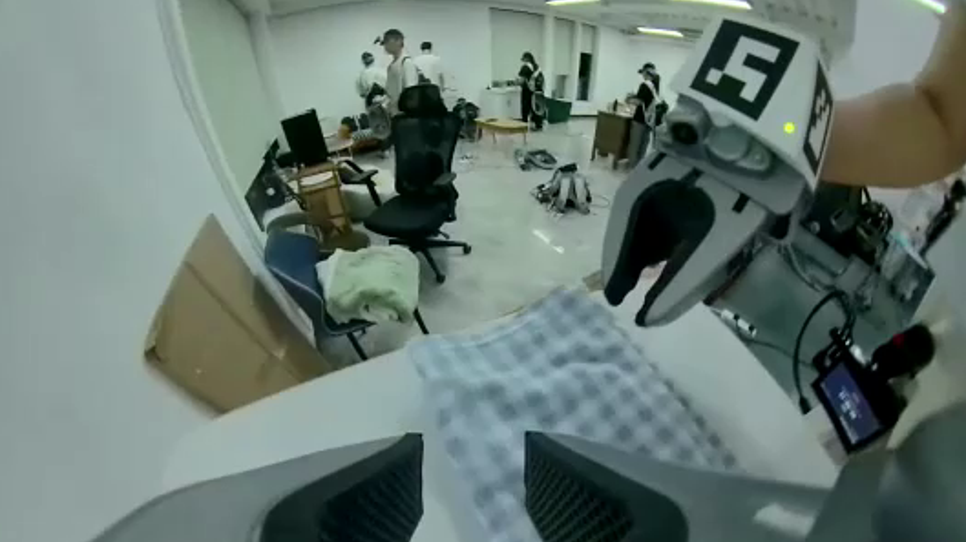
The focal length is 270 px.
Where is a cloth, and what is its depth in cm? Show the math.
Pixel: (371, 283)
Edge pixels: (322, 284), (417, 284)
Apparent span = 417 - 322 = 95 px
Actual span ≈ 39.3 cm
Distance = focal length * actual span / apparent span = 270 * 39.3 / 95 = 111.7 cm
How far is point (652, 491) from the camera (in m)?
0.049
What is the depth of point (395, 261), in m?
1.162
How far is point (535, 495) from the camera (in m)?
0.088
